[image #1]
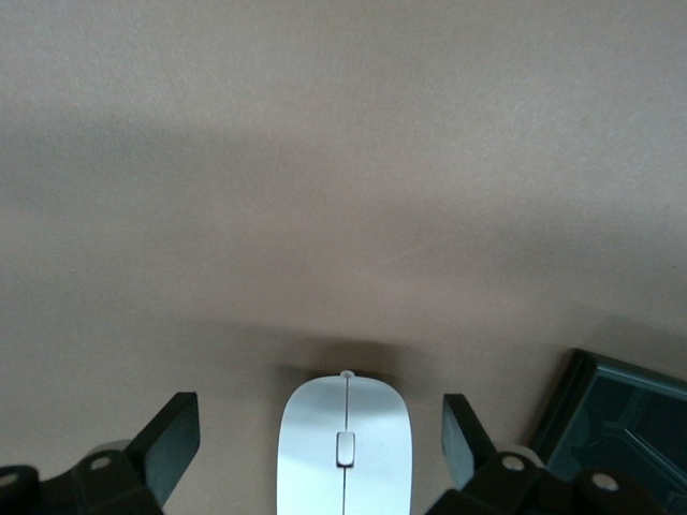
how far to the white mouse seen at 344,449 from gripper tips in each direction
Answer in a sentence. The move is 0.009 meters to the right, 0.013 meters down and 0.000 meters forward.
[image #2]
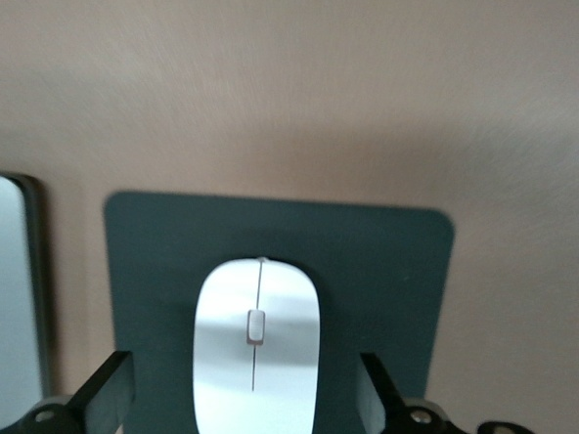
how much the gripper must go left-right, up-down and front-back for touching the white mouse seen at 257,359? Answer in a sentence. Head 0.005 meters to the right, 0.003 meters up and 0.008 meters forward.
